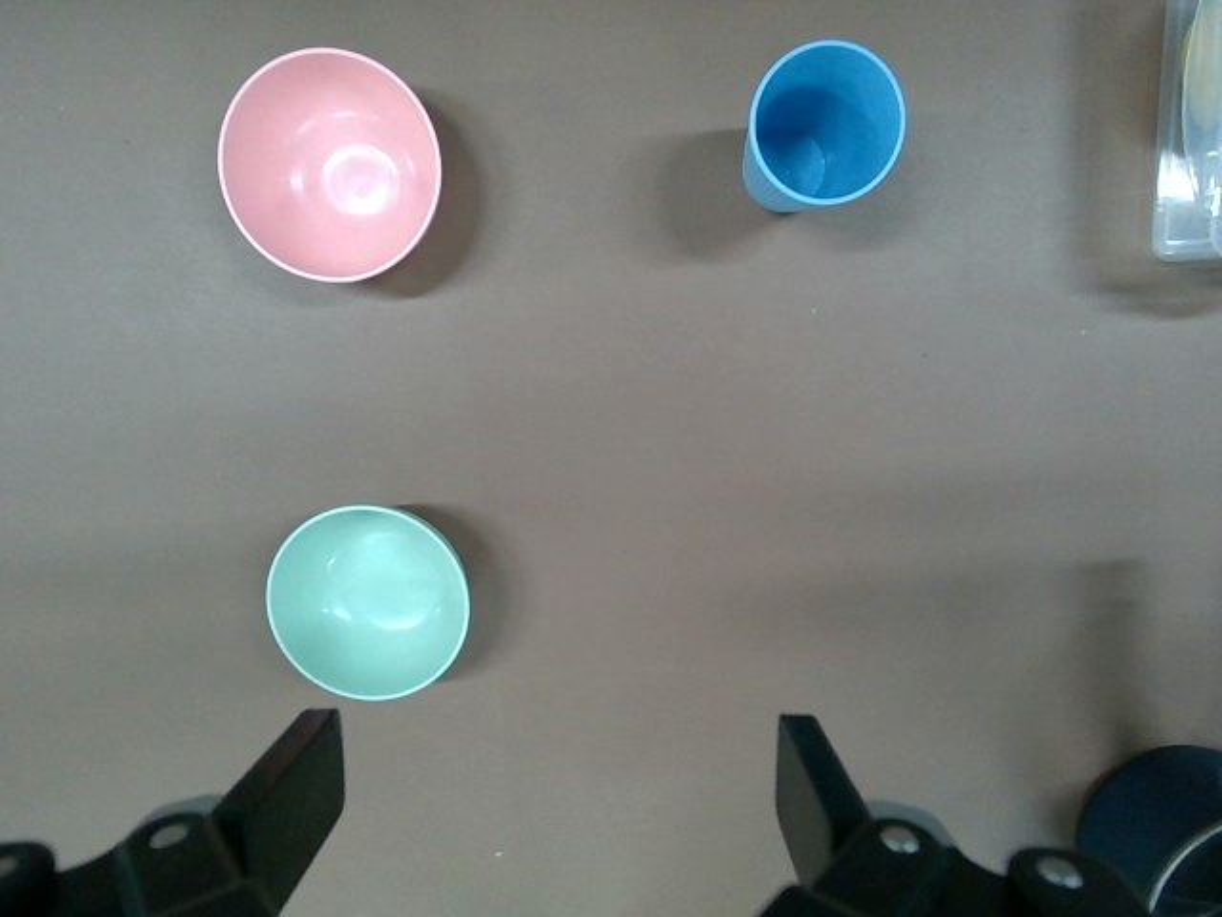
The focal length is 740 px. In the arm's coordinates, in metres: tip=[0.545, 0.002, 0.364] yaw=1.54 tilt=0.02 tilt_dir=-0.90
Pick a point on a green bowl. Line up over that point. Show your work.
Green bowl: at (367, 583)
Spot straight below the gripper: (603, 479)
Gap right in the image ≈ -0.173 m
Gap up in the image ≈ -0.074 m
Image right, in the arm's axes = (cos(yaw), sin(yaw)) = (cos(1.54), sin(1.54)) = (0.031, 1.000)
Image up, in the arm's axes = (-sin(yaw), cos(yaw)) = (-1.000, 0.031)
Move = gap right × image right + gap up × image up = -0.173 × (0.031, 1.000) + (-0.074) × (-1.000, 0.031) = (0.069, -0.175) m
New position = tip + move = (0.545, 0.002) + (0.069, -0.175) = (0.614, -0.173) m
Length of the move = √(0.069² + (-0.175)²) = 0.188 m
Lined up to begin with (within 0.02 m)? 0.188 ≥ 0.02, so no
